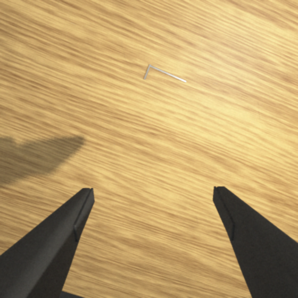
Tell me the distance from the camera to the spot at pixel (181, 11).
351 mm
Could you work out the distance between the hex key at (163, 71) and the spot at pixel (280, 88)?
197 mm
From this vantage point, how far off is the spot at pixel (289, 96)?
388 mm
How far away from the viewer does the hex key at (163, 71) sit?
378 mm
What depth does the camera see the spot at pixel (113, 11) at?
354 mm
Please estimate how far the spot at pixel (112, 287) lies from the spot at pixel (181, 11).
595 mm
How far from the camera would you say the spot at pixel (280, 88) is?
384 mm
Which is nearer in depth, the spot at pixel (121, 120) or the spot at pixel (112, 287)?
The spot at pixel (121, 120)
